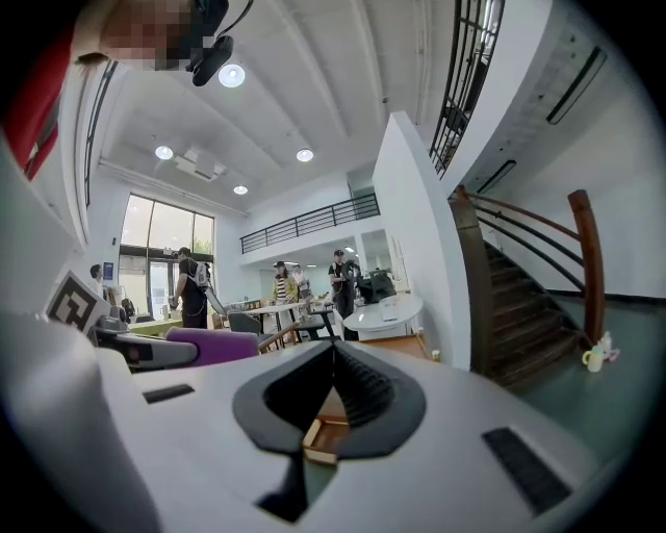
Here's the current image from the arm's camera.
Which sits in front relative to the camera, the spot at (231, 255) or the spot at (229, 157)?
the spot at (229, 157)
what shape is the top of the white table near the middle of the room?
it looks round.
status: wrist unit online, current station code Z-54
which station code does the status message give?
station code Z-54
Between the point at (213, 343) and the spot at (373, 337), what's closest to the camera?
the point at (213, 343)
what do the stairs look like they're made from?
they look like they're made of dark wood.
Farther one, the spot at (296, 208) or the spot at (482, 279)?
the spot at (296, 208)
Between the point at (213, 343) and the spot at (318, 161), what's the distance?
5.7 meters
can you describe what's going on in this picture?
it's a fisheye view of a bright, high-ceilinged room with white walls, a balcony and a staircase off to the right. several people are standing around near tables and chairs in the background. the gripper's dark jaws are in the foreground, with a small brown tray-like thing visible between them.
